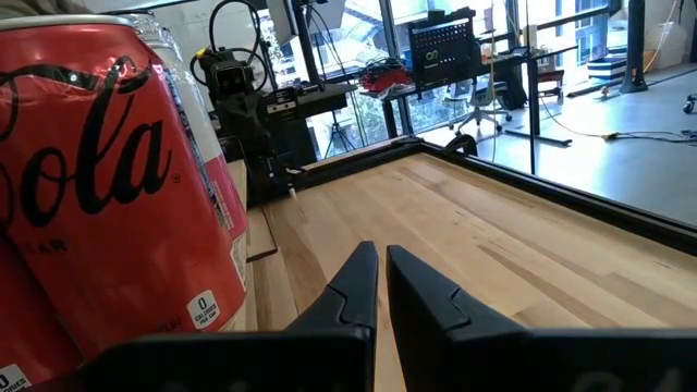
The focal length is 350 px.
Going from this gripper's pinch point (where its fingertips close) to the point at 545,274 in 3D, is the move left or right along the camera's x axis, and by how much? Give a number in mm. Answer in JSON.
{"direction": "right", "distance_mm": 181}

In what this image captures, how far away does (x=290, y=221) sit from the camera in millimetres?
615

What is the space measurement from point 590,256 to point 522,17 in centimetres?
465.4

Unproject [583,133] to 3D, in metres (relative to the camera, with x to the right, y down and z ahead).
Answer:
(2.038, -0.557, 3.134)

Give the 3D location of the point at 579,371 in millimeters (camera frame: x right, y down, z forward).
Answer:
(23, 18, 36)

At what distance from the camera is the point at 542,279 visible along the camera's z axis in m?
0.349

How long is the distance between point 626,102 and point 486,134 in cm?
148.6

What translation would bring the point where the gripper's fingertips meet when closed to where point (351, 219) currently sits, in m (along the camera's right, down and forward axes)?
(-0.017, 0.020, 0.463)

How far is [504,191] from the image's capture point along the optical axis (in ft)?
1.777

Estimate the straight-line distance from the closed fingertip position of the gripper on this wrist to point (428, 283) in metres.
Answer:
0.033

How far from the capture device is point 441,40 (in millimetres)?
2320

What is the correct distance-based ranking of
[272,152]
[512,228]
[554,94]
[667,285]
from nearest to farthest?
[667,285]
[512,228]
[272,152]
[554,94]

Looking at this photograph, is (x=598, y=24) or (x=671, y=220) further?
(x=598, y=24)

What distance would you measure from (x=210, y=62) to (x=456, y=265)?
0.492 metres

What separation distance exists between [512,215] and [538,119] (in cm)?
318.6

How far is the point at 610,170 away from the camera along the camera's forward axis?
242.5cm

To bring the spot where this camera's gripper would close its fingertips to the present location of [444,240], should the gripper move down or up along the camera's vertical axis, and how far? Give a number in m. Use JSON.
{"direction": "down", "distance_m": 0.039}

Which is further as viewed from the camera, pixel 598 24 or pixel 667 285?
pixel 598 24

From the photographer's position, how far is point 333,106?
117.6cm

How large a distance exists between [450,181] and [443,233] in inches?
7.12

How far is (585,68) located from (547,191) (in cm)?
503.4

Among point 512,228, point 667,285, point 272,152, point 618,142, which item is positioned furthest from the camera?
point 618,142

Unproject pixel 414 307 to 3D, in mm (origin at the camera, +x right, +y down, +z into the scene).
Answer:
(12, 23, 73)

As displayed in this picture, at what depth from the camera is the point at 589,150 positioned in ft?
9.102

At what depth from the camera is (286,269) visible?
47.3 cm

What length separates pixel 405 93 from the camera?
2.472 meters
